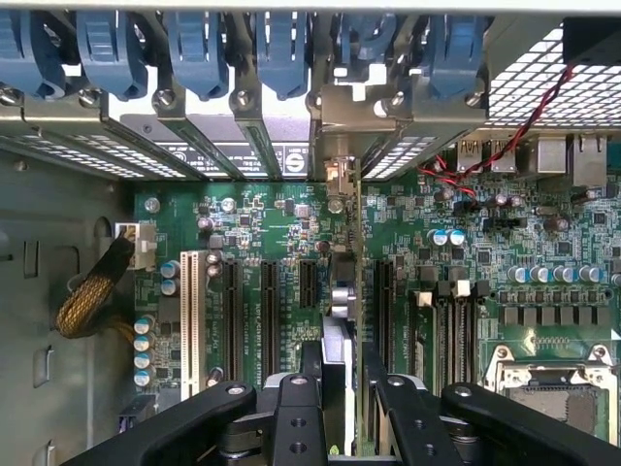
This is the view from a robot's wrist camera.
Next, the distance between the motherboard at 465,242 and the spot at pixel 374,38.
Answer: 5.9 in
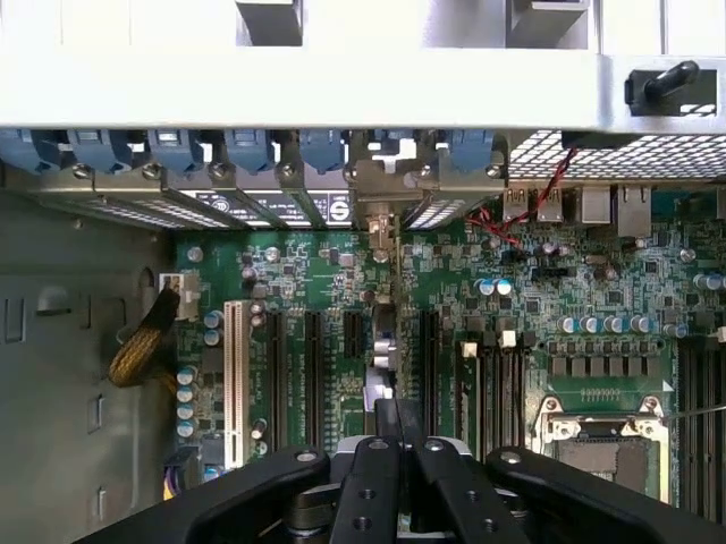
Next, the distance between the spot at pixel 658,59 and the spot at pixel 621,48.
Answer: 8.7 in
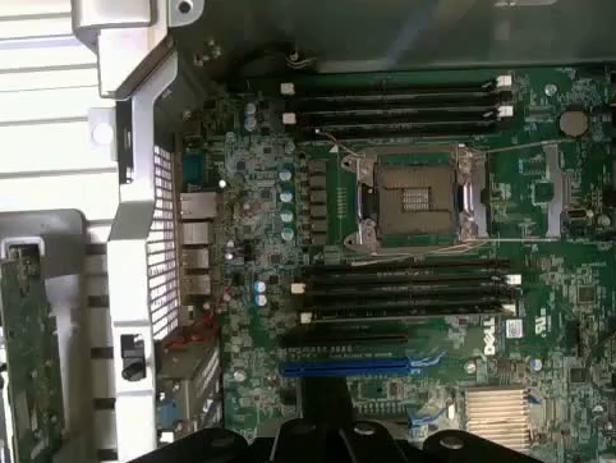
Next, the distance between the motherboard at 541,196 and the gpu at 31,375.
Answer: 14.3 in
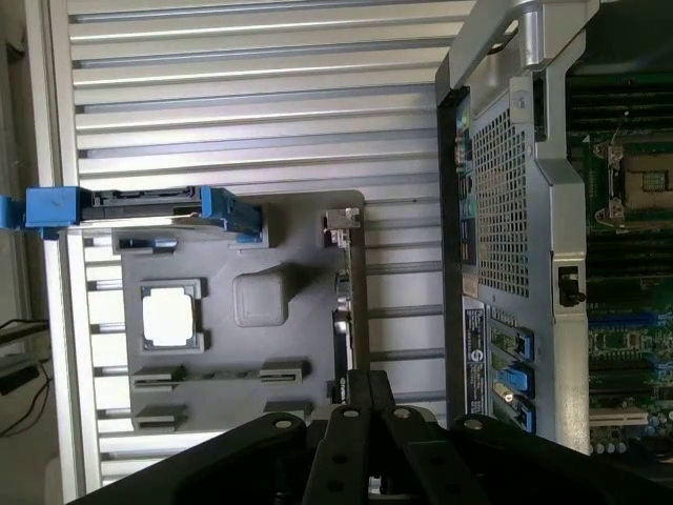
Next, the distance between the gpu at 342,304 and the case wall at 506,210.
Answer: 4.9 in
